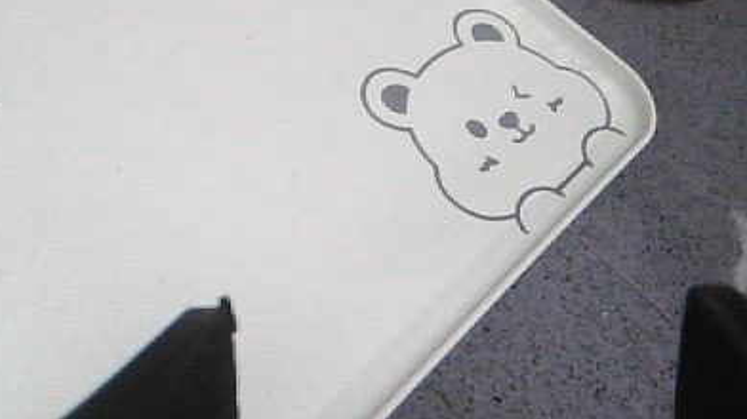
1. How far is it from the fingertips to the tray near (197,71) in inches?
11.6 in
